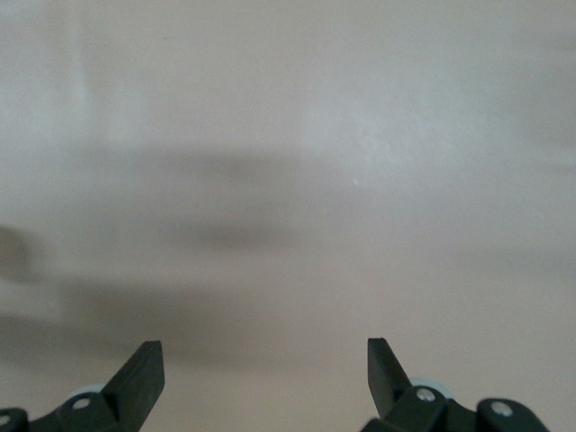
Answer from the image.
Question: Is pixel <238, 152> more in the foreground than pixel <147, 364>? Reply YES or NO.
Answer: NO.

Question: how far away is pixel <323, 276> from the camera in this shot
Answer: Approximately 46.7 cm.

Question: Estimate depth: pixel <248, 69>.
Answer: Approximately 42.1 cm.

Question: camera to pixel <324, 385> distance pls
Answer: Approximately 49.9 cm.

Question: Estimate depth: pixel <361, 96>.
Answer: Approximately 41.8 cm.

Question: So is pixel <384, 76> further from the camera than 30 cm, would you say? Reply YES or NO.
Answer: YES.

